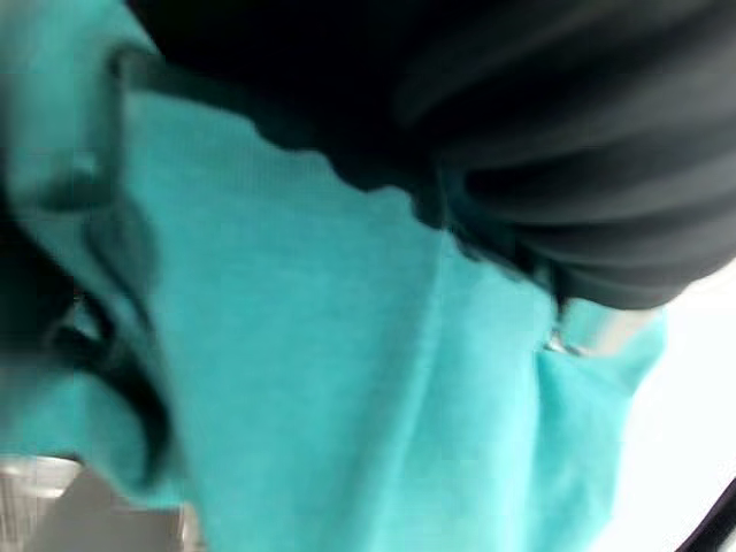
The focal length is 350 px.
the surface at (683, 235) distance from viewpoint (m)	0.079
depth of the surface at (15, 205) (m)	0.066
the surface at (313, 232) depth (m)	0.074
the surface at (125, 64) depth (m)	0.063
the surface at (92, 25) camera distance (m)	0.060
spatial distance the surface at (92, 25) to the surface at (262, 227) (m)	0.044
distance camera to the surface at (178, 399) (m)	0.072
